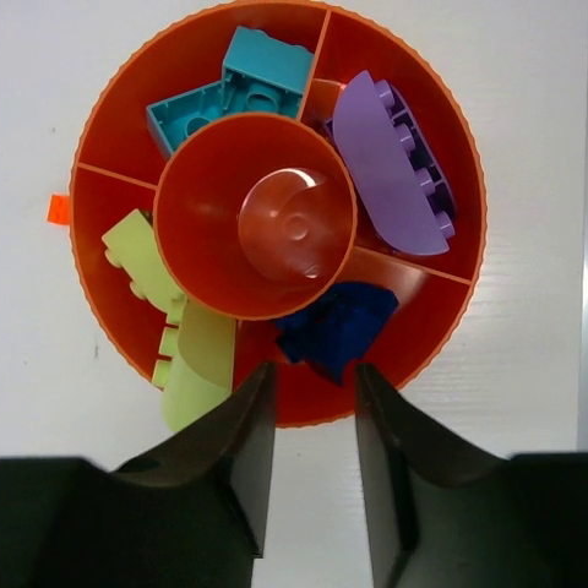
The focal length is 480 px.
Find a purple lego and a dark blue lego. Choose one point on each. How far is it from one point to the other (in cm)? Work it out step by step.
Purple lego: at (373, 128), depth ≈ 15.3 cm
Dark blue lego: at (330, 333), depth ≈ 20.7 cm
Offset in the image plane ≈ 7.1 cm
Depth offset = 20.7 − 15.3 = 5.4 cm
Straight-line distance = √(offset in the image plane² + depth offset²) = √(7.1² + 5.4²) = 8.9 cm
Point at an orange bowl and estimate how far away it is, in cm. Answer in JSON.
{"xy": [312, 401], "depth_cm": 19.2}
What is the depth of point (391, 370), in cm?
18.4
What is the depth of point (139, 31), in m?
0.256
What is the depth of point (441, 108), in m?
0.163
